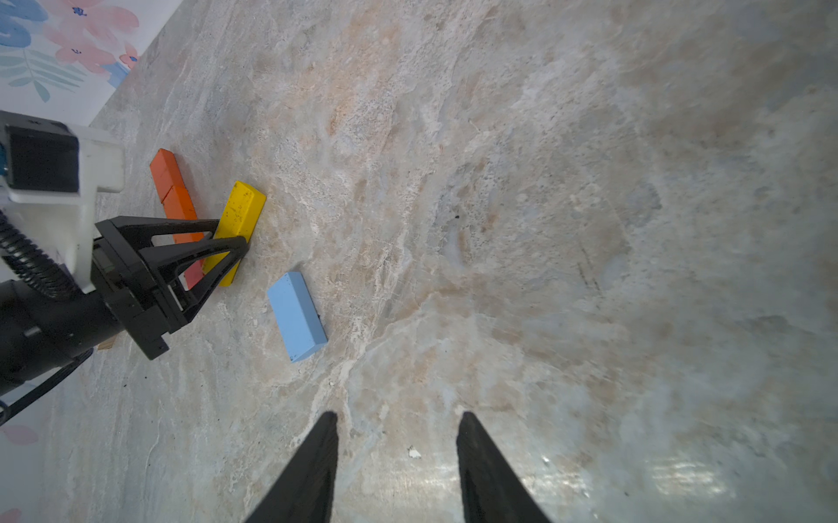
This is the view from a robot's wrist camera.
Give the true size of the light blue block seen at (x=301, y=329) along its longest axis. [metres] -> The maximum extent of the light blue block seen at (x=301, y=329) is roughly 0.063 metres.
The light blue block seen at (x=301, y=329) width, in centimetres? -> The real-world width of the light blue block seen at (x=301, y=329) is close to 3.3 centimetres.
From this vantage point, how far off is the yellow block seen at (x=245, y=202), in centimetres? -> Seen from the camera, the yellow block seen at (x=245, y=202) lies at a depth of 26.8 centimetres.
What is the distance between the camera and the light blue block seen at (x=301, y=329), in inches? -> The light blue block seen at (x=301, y=329) is at a depth of 8.8 inches.
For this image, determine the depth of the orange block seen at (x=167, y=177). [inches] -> In this image, the depth of the orange block seen at (x=167, y=177) is roughly 13.3 inches.
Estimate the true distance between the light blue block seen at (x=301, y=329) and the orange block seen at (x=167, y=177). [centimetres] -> Going straight from the light blue block seen at (x=301, y=329) to the orange block seen at (x=167, y=177) covers 26.4 centimetres.
